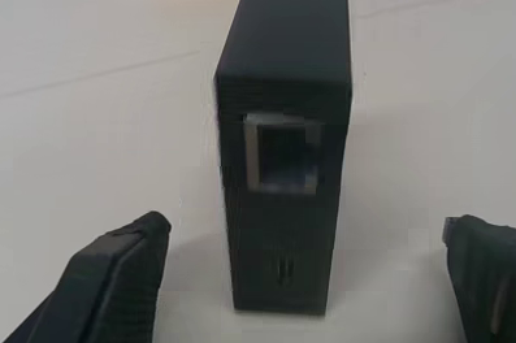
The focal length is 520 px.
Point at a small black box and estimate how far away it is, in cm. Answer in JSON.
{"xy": [285, 129], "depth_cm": 7.3}
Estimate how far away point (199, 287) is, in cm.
11.1
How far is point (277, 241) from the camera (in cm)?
8.8
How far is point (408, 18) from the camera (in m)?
0.213
